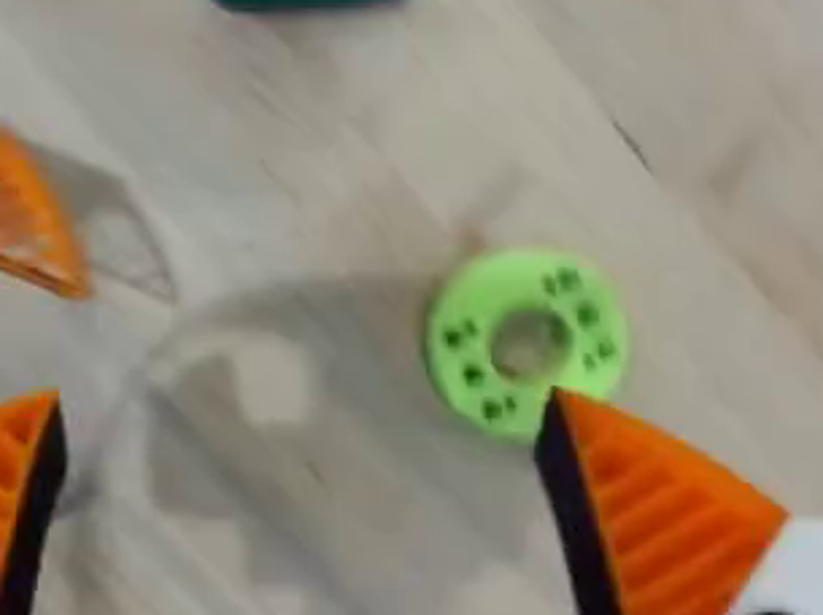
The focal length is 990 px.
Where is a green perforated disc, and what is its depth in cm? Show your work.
Position in the image: (524, 327)
Endpoints: (436, 383), (611, 292)
Size in the image = √((611 − 436)² + (383 − 292)²) = 197 px
Physical size ≈ 8.8 cm
Distance = focal length × physical size / size in the image = 990 × 8.8 / 197 = 44.2 cm
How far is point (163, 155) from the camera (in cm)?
45.6
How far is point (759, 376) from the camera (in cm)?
46.7
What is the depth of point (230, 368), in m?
0.465
